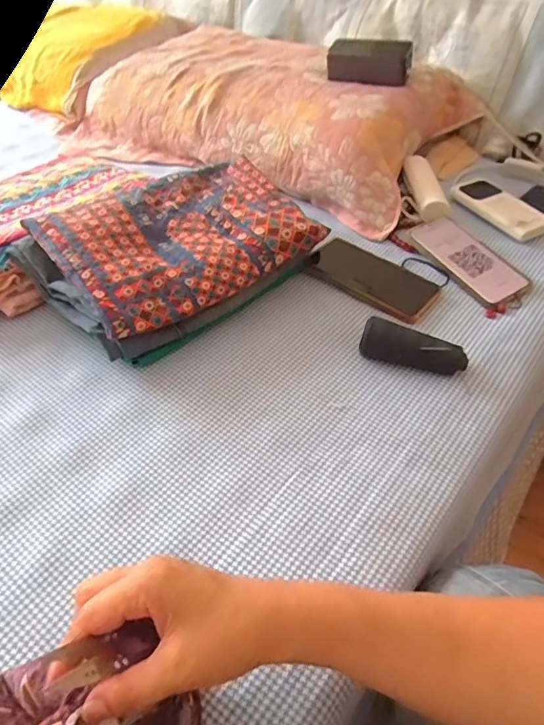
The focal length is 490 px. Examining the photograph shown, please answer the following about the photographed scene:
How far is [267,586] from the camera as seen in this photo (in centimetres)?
27.9

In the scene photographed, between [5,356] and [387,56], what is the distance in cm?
68.4

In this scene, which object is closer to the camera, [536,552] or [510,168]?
[510,168]

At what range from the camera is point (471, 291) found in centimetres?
61.7

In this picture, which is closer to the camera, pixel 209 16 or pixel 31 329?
pixel 31 329

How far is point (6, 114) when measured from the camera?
3.419 feet

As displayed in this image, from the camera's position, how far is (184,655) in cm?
25.3

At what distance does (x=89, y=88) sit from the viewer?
0.97 metres

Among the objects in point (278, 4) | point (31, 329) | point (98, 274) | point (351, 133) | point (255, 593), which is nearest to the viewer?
point (255, 593)

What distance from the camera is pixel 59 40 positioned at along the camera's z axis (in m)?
1.01

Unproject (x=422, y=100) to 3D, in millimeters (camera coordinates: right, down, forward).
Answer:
(240, -416, 785)

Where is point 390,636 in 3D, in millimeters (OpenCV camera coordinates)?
(66, 152, 273)

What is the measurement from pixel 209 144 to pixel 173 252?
1.160ft

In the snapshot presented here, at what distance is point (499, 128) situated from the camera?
835mm

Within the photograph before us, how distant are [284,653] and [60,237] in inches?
18.27

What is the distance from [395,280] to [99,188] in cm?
43.7

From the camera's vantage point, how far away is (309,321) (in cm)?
59.0

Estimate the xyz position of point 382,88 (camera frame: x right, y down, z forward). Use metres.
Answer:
(0.167, -0.415, 0.749)

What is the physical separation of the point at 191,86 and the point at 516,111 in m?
0.56

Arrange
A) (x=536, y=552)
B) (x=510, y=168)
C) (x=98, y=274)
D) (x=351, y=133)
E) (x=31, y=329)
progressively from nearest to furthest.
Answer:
1. (x=98, y=274)
2. (x=31, y=329)
3. (x=351, y=133)
4. (x=510, y=168)
5. (x=536, y=552)

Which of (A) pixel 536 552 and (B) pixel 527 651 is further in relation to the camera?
(A) pixel 536 552

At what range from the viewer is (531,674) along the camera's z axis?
27.3 centimetres

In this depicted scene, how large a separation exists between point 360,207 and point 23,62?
871mm
